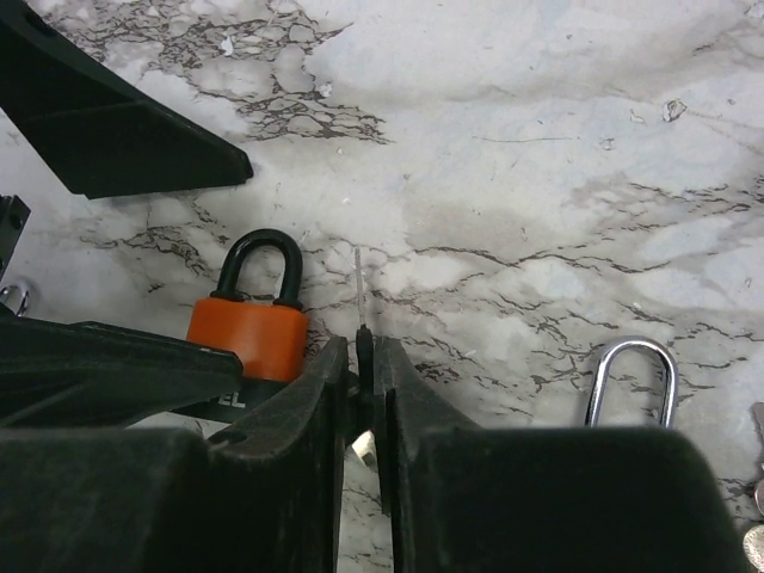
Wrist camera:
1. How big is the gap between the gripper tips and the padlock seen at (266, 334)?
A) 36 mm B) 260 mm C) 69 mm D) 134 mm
A
